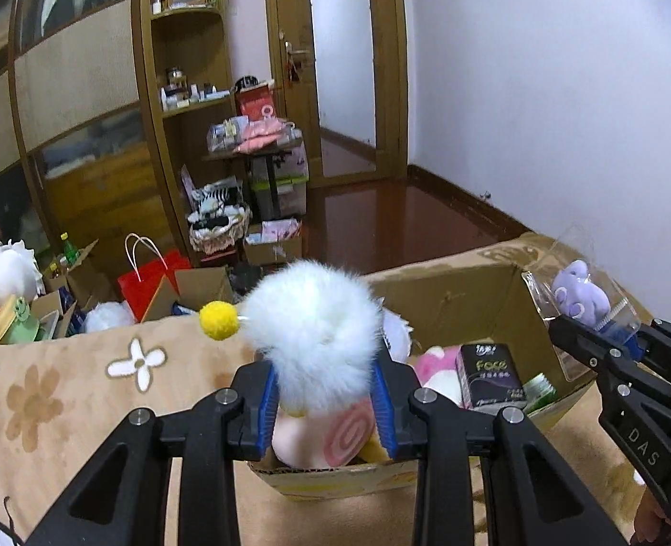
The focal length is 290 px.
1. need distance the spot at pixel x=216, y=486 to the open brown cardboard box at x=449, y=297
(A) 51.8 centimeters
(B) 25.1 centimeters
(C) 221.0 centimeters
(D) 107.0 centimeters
B
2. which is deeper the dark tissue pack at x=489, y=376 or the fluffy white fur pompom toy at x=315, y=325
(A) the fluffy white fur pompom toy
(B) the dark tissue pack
B
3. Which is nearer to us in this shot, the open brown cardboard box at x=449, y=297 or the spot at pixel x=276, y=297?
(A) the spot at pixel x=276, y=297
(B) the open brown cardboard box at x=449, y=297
A
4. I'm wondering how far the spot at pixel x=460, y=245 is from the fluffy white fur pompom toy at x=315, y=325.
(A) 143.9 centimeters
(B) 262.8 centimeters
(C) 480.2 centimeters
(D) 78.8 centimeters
A
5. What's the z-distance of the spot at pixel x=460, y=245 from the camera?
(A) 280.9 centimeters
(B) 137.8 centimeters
B
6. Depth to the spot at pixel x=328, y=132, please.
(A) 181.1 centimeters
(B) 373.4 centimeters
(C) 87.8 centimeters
A
